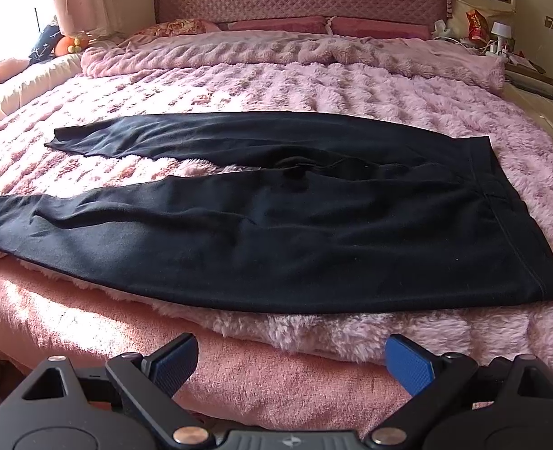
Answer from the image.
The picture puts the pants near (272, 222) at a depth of 38.0 centimeters.
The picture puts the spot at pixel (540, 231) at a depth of 30.1 centimeters.
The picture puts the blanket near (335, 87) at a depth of 73.5 centimeters.
